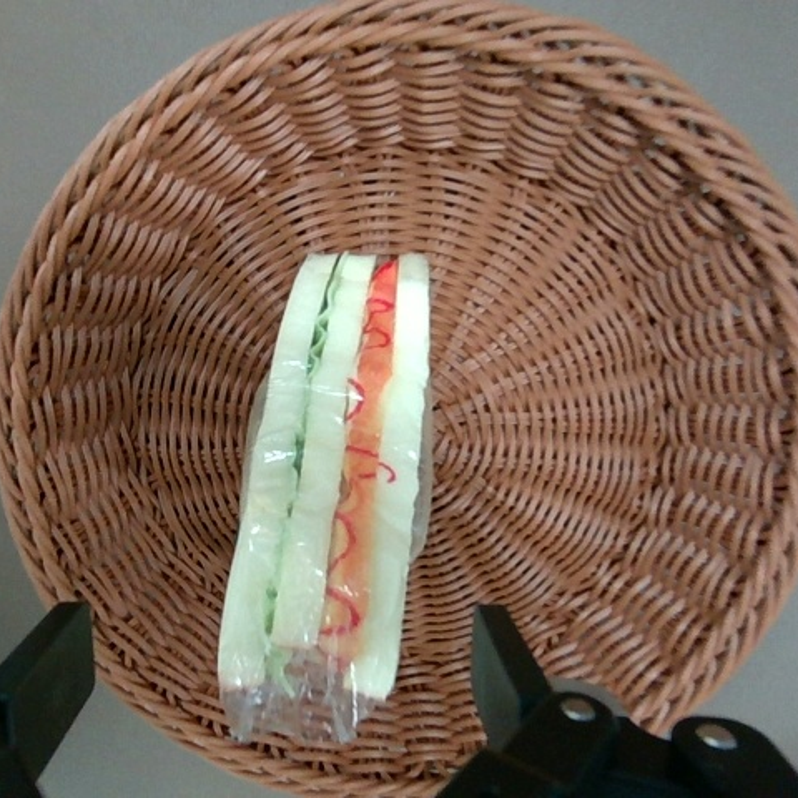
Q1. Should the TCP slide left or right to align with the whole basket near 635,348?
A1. right

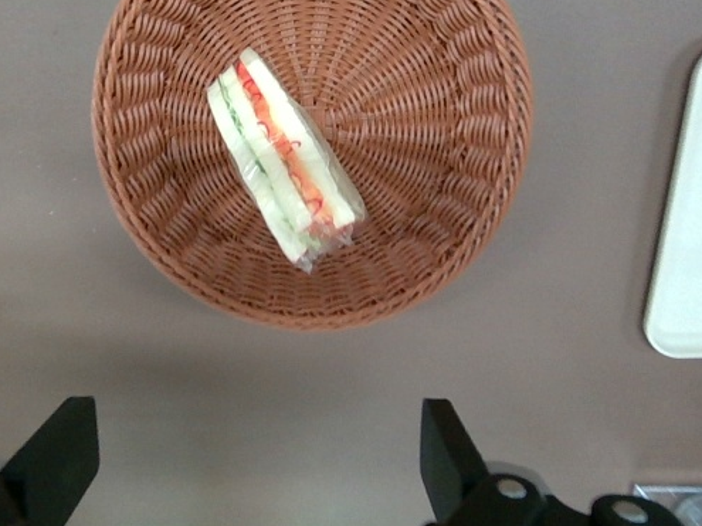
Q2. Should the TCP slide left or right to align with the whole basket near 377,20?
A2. right

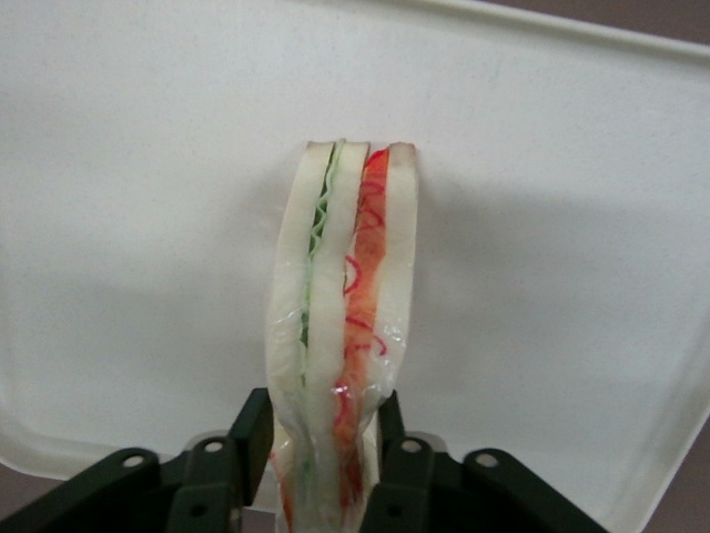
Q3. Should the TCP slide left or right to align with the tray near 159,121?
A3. left

